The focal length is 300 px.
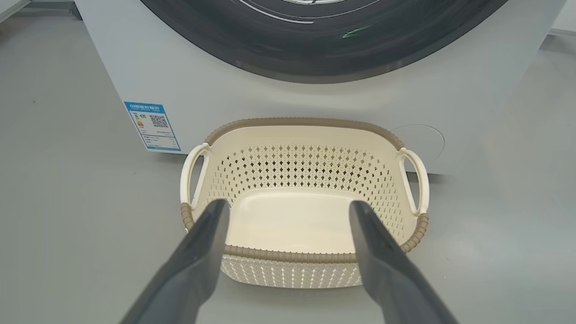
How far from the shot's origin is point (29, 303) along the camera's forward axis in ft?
1.326

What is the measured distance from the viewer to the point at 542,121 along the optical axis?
70.0cm

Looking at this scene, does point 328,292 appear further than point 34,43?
No

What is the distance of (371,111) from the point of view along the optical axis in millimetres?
456

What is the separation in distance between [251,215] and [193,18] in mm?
299

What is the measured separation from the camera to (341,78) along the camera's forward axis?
14.81 inches

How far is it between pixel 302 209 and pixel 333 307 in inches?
6.58

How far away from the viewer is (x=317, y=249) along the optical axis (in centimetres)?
46.3

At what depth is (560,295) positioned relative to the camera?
41.4 centimetres

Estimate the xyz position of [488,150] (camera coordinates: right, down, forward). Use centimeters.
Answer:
(42.5, -2.4, 62.8)

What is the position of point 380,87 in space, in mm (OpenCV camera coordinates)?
(129, -103, 425)

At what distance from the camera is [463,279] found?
0.433m

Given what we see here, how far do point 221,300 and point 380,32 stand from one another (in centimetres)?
39.6

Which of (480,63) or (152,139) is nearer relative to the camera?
(480,63)

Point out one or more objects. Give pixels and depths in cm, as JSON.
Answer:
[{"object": "blue label", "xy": [152, 126], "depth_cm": 53.3}, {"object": "washer", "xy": [209, 97], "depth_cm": 47.2}]

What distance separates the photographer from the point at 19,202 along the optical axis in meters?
0.527

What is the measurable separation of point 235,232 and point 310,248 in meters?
0.122

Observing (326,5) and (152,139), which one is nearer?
(326,5)
